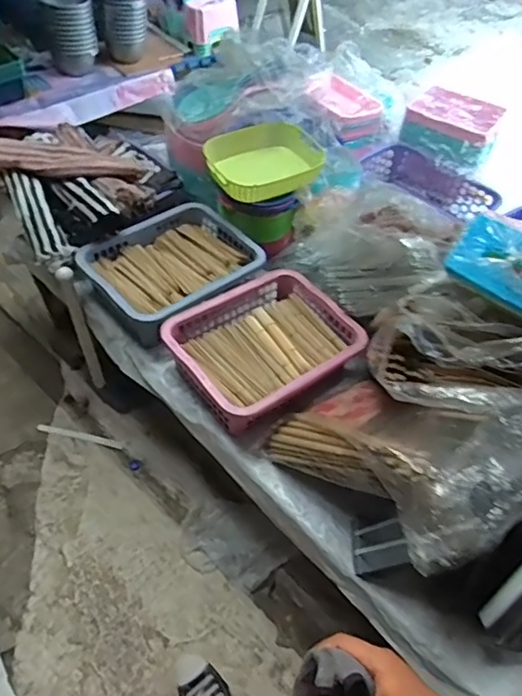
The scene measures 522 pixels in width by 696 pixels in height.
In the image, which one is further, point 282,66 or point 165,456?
point 165,456

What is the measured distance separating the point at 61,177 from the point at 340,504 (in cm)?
106.4

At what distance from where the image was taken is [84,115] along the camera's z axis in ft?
7.21

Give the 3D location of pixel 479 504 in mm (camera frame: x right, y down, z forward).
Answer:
(328, 234, 809)

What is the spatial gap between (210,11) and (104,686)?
102.65 inches

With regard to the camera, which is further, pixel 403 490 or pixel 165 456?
pixel 165 456

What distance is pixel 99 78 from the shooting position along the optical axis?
7.116 feet

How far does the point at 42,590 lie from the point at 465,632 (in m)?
0.98

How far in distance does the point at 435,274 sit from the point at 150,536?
0.98m

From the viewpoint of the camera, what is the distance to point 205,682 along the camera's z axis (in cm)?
113.5

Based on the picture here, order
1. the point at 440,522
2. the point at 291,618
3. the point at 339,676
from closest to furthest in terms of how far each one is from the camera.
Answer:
the point at 339,676 → the point at 440,522 → the point at 291,618

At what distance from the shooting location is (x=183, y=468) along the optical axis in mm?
1596

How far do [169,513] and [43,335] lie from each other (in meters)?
0.79

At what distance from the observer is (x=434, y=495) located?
0.84 metres

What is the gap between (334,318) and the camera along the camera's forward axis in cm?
132.5

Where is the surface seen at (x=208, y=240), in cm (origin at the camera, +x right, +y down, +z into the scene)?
(-14.5, -29.8, 149.0)

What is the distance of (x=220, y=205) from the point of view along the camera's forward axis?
1.48 meters

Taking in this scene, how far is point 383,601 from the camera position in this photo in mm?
998

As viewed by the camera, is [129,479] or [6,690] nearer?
[6,690]

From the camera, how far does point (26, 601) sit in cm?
130.8

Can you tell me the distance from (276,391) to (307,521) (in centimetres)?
27.0

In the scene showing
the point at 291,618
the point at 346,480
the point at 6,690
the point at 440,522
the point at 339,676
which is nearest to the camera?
the point at 339,676

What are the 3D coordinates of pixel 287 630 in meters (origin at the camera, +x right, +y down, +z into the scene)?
(0.065, 0.691, 1.322)
